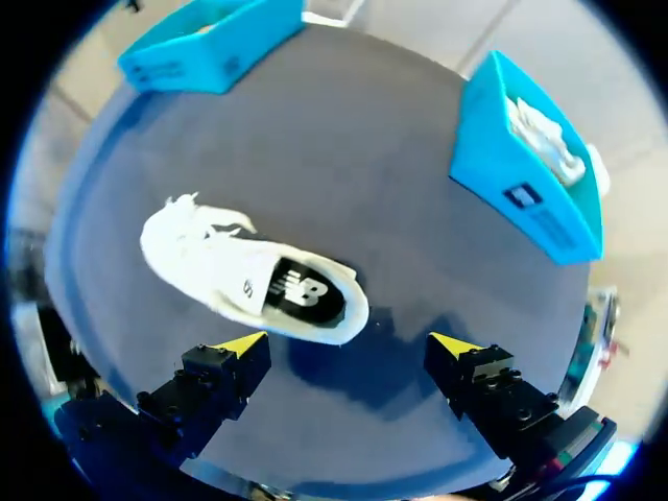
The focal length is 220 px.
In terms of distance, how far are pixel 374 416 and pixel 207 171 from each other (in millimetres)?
431

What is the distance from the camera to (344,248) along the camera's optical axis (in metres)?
0.27

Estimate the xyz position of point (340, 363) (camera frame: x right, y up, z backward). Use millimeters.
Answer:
(-11, -139, -261)

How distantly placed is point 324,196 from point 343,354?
20.3 cm

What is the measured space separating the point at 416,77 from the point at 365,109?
0.17 metres

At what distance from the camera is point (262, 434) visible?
23.3cm

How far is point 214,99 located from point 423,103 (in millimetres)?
373

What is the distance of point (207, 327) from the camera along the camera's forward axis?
0.779 feet

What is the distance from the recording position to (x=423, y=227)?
0.29 metres

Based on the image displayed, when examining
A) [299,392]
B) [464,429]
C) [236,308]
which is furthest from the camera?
[464,429]

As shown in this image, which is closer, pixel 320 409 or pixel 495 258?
pixel 320 409

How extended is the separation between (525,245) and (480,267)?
141 millimetres

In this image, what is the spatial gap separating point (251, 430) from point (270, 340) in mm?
167

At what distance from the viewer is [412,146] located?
0.30 meters

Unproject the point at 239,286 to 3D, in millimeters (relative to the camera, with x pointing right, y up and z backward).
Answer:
(-90, -24, -163)

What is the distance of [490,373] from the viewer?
62 mm

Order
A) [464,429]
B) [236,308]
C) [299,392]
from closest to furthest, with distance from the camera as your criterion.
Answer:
[236,308]
[299,392]
[464,429]

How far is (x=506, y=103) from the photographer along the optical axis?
17.3 centimetres

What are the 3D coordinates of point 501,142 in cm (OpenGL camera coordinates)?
(17.9, 13.5, -18.7)

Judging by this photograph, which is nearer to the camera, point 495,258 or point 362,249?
point 362,249

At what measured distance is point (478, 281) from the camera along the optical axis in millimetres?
300

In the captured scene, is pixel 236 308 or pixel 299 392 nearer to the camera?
pixel 236 308

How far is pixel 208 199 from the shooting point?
0.25m
